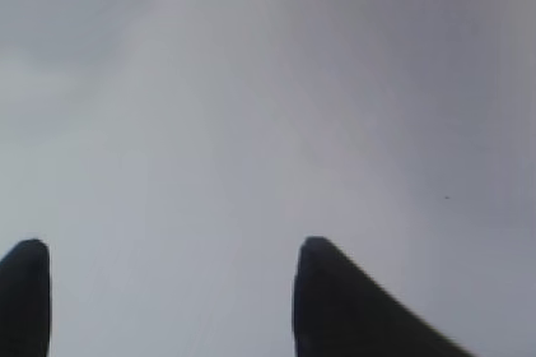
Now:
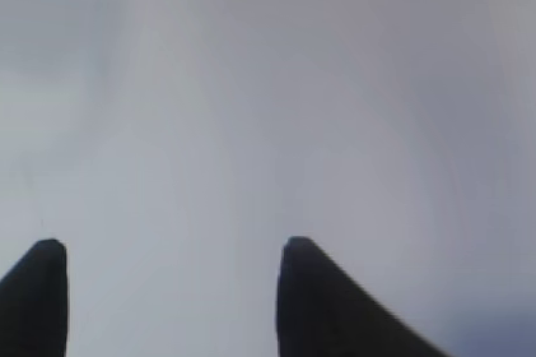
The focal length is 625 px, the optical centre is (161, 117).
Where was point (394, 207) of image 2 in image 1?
[375, 266]
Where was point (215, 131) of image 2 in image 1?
[174, 178]
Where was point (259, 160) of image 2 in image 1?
[224, 211]
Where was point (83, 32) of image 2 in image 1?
[15, 58]
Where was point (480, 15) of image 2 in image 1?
[487, 51]
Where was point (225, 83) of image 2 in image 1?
[187, 122]
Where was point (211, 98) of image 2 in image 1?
[170, 140]
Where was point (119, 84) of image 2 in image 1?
[59, 121]
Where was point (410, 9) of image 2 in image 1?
[407, 41]
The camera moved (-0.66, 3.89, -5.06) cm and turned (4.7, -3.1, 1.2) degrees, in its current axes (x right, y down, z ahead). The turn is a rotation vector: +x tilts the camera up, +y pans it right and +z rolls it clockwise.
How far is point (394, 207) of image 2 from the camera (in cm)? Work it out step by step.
Same point in image 1: (375, 266)
Lens distortion: small
Without the rotation = (375, 266) rotated by (-4.7, 3.1, -1.2) degrees = (423, 320)
Parallax in y = 320 - 207 = 113 px
Pixels from centre = 320 - 117 = 203 px
Depth = (focal length × move down - pixels from centre × move ahead) / parallax = (625 × 3.89 - 203 × (-5.06)) / 113 = (2431.25 - (-1027.18)) / 113 = 3458.43 / 113 = 30.6 cm
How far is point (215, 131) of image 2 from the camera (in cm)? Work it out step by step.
Same point in image 1: (174, 178)
Lens distortion: small
Without the rotation = (174, 178) rotated by (-4.7, 3.1, -1.2) degrees = (210, 230)
Parallax in y = 230 - 131 = 99 px
Pixels from centre = 230 - 117 = 113 px
Depth = (focal length × move down - pixels from centre × move ahead) / parallax = (625 × 3.89 - 113 × (-5.06)) / 99 = (2431.25 - (-571.78)) / 99 = 3003.03 / 99 = 30.3 cm
